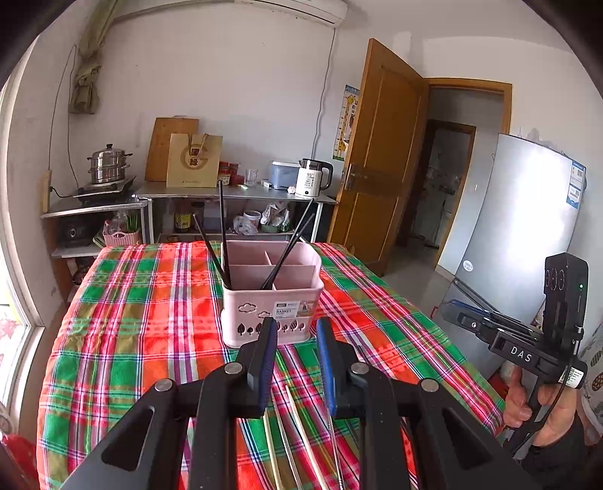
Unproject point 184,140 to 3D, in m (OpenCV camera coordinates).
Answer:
(-0.636, -0.689, 1.042)

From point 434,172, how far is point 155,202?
3.796 meters

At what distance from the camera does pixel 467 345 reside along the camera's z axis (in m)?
0.858

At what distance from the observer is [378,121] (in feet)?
4.248

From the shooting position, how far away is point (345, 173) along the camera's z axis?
1399mm

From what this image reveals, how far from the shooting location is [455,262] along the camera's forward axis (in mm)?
2486

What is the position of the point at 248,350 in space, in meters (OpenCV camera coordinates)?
(-0.022, 0.037, 0.093)

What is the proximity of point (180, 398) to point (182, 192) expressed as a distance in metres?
1.243

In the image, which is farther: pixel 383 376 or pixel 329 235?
pixel 329 235

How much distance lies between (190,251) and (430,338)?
2.041 ft

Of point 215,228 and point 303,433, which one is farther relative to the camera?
point 215,228

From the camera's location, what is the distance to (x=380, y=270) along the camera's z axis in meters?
2.156

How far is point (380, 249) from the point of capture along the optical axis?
6.521ft

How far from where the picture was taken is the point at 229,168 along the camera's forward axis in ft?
4.773

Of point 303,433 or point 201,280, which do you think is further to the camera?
point 201,280

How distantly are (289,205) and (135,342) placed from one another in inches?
60.67

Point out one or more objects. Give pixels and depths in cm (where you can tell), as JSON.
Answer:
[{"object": "plaid tablecloth", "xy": [150, 320], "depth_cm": 33.6}, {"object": "wooden door", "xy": [381, 169], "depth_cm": 152.1}, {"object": "fridge", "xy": [519, 234]}, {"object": "kettle", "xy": [312, 176], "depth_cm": 130.0}, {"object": "pink utensil basket", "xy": [271, 301], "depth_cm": 32.1}, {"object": "steamer pot", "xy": [109, 161]}]

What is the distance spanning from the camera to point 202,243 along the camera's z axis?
630mm
